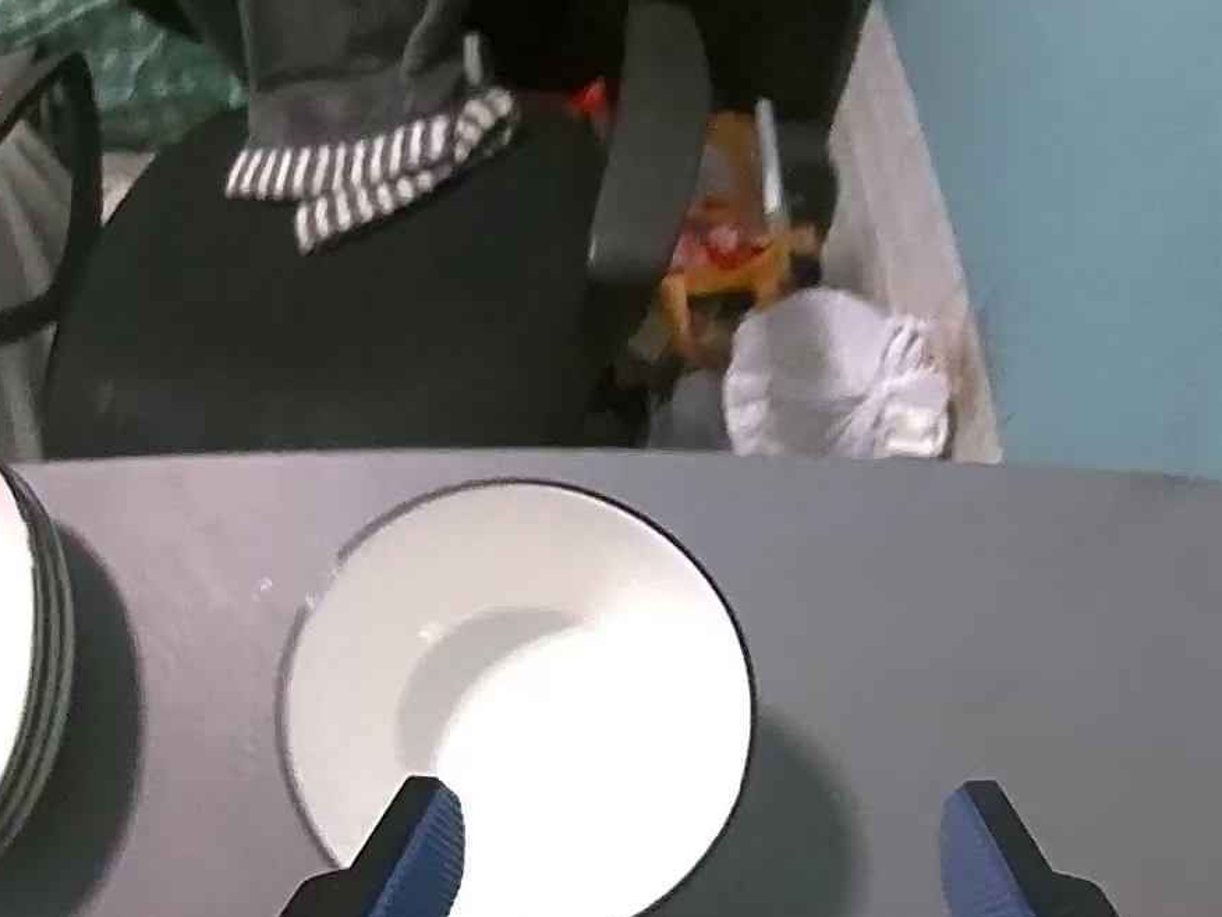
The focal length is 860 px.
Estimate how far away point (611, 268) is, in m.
0.408
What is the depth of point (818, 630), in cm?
29.1
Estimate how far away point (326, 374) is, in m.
0.541
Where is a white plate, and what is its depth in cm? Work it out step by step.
Location: (519, 641)
Edge pixels: (332, 583), (713, 843)
Span in the image = sqrt((713 - 332)^2 + (843 - 583)^2) = 461 px
True span ≈ 11.9 cm
Distance from the camera = focal length * true span / span in the image = 860 * 11.9 / 461 = 22.2 cm
